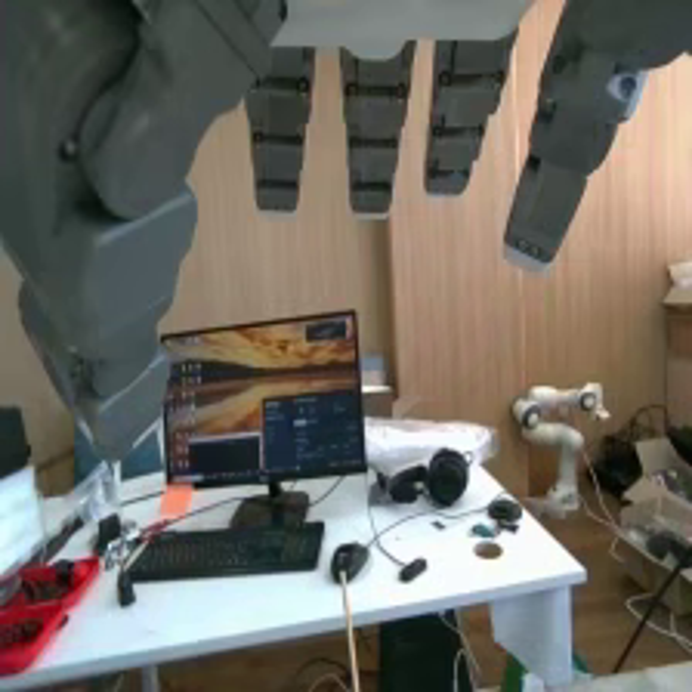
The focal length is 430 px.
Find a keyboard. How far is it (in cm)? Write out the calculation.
Location: (171, 557)
Edge pixels: (139, 558), (318, 546)
Span in the image = √((318 − 139)² + (558 − 546)²) = 179 px
True span ≈ 42.6 cm
Distance = focal length × true span ÷ span in the image = 430 × 42.6 ÷ 179 = 102.3 cm
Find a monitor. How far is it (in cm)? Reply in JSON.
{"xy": [270, 406], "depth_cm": 113.5}
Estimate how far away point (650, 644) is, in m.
1.78
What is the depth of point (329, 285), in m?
2.92
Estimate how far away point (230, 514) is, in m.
1.18
